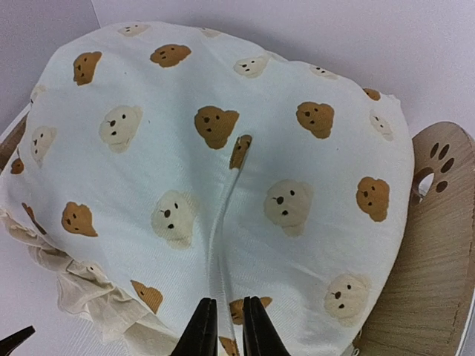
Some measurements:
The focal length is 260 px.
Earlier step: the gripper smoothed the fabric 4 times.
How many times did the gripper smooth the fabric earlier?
It smoothed the fabric 4 times.
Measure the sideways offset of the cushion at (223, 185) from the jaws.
The left/right gap between the gripper fingers and the cushion at (223, 185) measures 0.4 centimetres left.
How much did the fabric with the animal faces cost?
I can't tell its price from the photo.
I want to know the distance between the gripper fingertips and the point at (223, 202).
Distance from the claw tips to the point at (223, 202) is estimated at 8.0 centimetres.
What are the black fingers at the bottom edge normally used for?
Gripping and picking things up
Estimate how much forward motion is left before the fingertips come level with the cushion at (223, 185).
The forward distance from the fingertips along the tool axis to the cushion at (223, 185) is 8.8 centimetres.
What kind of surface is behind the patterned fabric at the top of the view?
A plain, pale grey surface
